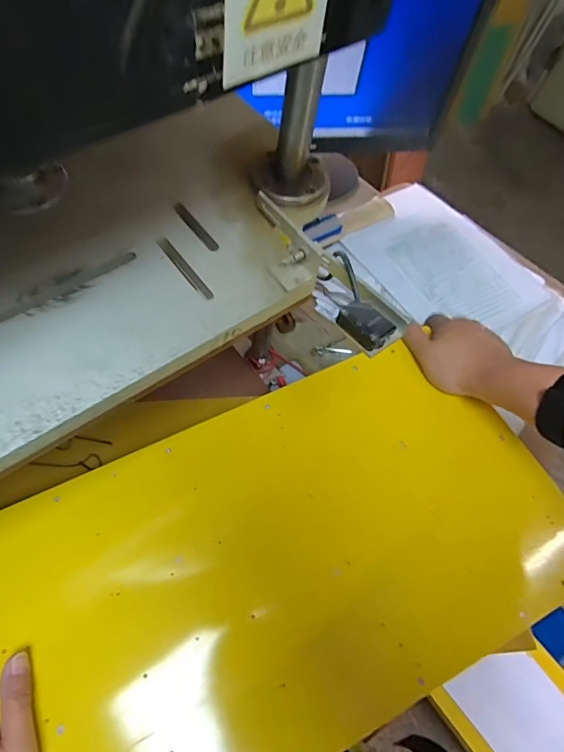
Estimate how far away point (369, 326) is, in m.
0.270
